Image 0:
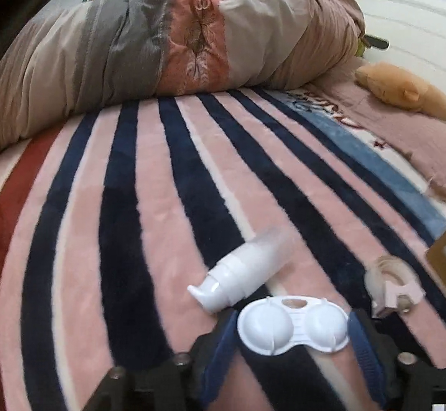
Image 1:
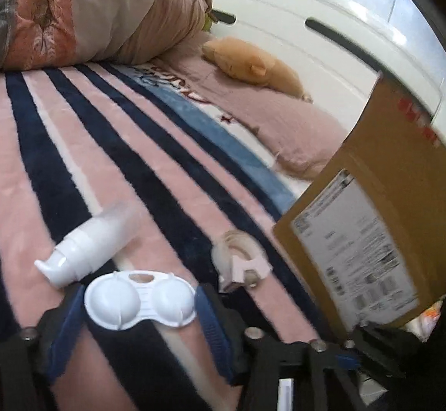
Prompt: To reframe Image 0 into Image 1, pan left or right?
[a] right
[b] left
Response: a

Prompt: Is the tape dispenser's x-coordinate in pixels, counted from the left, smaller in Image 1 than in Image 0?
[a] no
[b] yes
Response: b

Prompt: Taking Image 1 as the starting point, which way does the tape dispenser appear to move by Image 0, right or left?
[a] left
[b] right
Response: b

